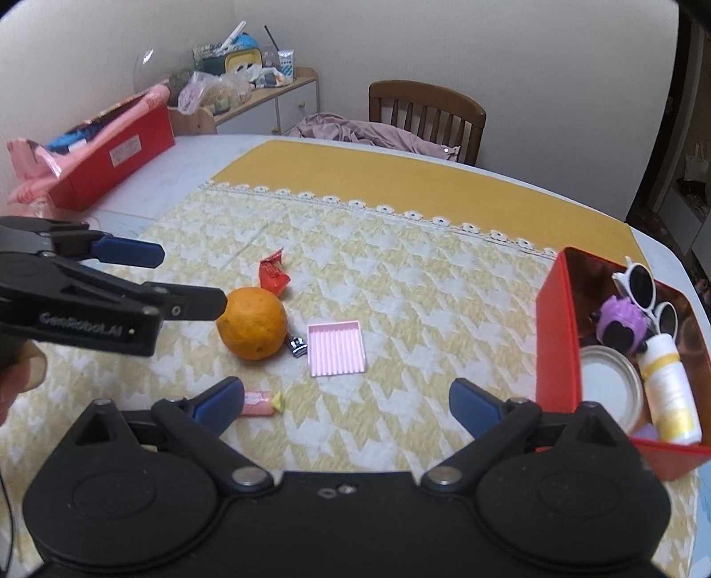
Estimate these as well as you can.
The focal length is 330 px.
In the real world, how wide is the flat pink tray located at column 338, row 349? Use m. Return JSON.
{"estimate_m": 0.045}

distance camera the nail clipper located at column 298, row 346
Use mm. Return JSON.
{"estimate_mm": 255}

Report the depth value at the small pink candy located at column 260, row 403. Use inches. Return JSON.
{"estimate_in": 8.4}

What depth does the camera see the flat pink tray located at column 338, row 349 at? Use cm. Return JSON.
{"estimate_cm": 25.9}

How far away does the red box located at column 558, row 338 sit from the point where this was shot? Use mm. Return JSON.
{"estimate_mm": 213}

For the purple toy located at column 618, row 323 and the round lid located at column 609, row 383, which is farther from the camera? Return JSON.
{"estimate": "purple toy"}

